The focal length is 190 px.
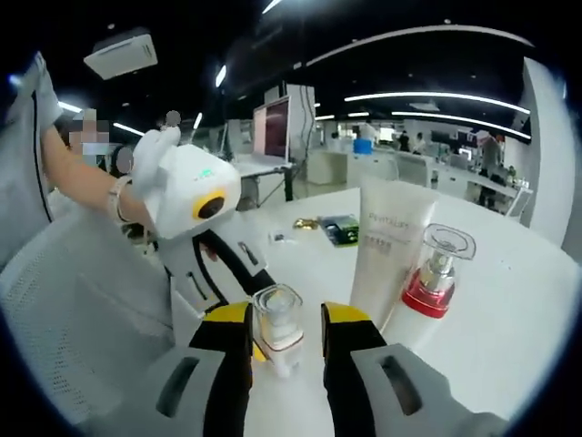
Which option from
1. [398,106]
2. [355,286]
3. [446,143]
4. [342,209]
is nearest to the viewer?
[355,286]

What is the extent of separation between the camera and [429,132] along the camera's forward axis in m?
3.61

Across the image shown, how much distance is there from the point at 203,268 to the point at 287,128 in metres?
0.56

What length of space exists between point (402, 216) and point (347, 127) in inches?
208.04

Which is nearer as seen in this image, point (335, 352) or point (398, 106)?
point (335, 352)

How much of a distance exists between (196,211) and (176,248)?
0.151 feet

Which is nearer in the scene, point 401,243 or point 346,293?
point 401,243

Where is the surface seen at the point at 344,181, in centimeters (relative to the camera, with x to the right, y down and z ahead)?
(111.6, -75.2, 367.9)

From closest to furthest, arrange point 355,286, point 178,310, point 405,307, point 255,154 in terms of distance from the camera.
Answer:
1. point 405,307
2. point 355,286
3. point 178,310
4. point 255,154

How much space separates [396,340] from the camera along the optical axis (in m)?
0.11

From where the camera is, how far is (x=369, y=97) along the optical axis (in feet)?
13.27

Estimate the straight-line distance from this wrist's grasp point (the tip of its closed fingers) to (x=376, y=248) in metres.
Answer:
0.07

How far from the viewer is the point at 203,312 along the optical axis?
0.13m

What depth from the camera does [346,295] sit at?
0.876ft

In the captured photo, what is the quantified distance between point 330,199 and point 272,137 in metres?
0.32

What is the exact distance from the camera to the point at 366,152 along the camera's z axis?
273.5 cm

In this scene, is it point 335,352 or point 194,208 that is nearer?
point 335,352

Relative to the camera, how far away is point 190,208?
4.45 inches

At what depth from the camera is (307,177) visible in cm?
373.6

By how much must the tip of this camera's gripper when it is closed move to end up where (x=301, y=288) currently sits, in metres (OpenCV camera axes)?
(0.010, 0.052, 0.161)

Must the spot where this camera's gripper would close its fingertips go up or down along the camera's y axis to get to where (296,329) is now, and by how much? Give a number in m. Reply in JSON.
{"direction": "down", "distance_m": 0.024}

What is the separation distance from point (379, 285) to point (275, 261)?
0.24 m

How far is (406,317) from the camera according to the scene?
0.332 feet

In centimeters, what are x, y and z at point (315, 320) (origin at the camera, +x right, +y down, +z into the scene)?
(3.6, 13.3, 22.7)

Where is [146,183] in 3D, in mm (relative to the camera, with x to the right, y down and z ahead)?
(-95, -24, 103)

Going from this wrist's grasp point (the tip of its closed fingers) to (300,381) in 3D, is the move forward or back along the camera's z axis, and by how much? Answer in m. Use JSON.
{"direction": "forward", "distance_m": 0.020}

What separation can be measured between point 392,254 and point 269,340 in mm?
109
